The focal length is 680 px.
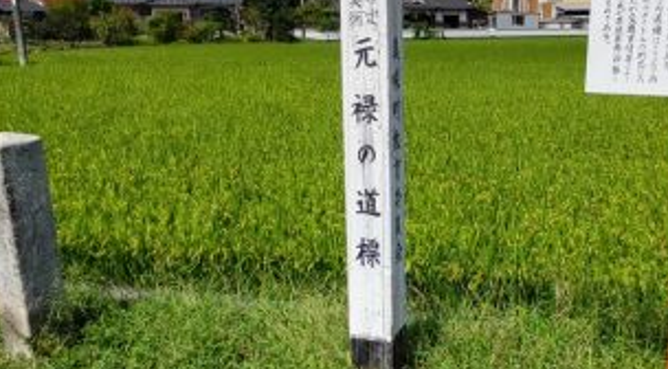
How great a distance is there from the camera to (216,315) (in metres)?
3.39

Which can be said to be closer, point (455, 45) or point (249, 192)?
point (249, 192)

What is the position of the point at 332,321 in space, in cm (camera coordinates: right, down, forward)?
(0, 66, 326)

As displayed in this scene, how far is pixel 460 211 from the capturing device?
15.2 ft

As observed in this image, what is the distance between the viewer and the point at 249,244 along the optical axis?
13.6 ft

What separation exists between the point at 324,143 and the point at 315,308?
423cm

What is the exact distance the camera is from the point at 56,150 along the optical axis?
24.0 ft

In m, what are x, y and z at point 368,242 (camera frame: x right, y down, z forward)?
(0.14, 0.24, 2.73)

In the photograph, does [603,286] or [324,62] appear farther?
[324,62]

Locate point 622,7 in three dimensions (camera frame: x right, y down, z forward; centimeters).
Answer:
(97, -59, 220)

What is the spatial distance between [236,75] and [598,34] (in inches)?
606

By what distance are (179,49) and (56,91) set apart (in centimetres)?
1809

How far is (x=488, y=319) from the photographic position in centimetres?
326

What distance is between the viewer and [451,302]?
3.60 metres

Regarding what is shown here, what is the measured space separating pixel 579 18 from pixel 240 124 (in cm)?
6588

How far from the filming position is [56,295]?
3252 mm

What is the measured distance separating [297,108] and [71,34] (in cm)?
3135

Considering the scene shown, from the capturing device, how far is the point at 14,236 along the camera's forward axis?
9.94 ft

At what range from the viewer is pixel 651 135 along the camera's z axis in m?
7.70

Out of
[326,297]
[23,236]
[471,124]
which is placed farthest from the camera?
[471,124]

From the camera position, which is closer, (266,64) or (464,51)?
(266,64)

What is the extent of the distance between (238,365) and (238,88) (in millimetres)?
11442

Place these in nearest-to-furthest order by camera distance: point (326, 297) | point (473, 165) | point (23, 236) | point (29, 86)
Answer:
point (23, 236) → point (326, 297) → point (473, 165) → point (29, 86)
